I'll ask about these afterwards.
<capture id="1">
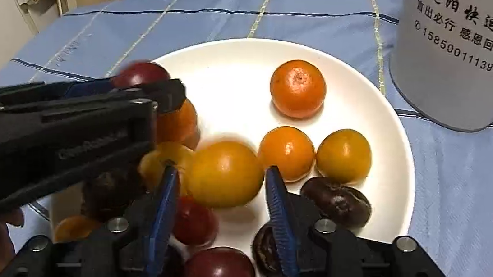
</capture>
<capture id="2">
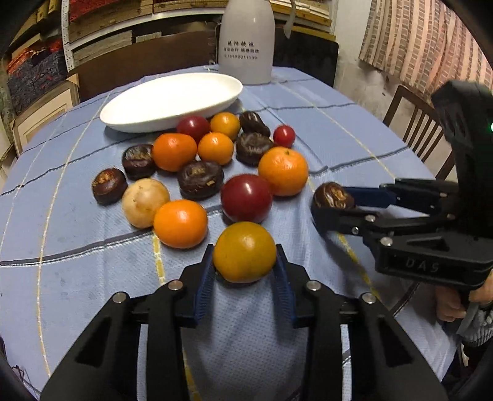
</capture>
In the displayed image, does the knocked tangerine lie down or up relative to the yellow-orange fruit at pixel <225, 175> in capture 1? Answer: Up
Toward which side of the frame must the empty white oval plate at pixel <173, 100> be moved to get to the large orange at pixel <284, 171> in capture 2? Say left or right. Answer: Right
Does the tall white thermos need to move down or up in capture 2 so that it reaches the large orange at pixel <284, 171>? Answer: Down
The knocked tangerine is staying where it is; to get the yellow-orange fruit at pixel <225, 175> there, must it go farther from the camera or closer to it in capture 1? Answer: Farther
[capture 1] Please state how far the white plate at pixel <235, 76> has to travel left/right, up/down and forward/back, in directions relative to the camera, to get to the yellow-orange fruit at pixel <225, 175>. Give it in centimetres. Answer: Left: 1.1 cm / down: 5.5 cm / back: 14.9 cm
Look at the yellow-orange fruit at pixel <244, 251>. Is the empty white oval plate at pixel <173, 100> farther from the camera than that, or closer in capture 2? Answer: Farther
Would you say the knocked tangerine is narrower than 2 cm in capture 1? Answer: No
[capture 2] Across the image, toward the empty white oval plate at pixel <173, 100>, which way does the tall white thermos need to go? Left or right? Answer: Left
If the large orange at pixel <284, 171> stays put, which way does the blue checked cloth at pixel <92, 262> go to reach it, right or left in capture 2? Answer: Right
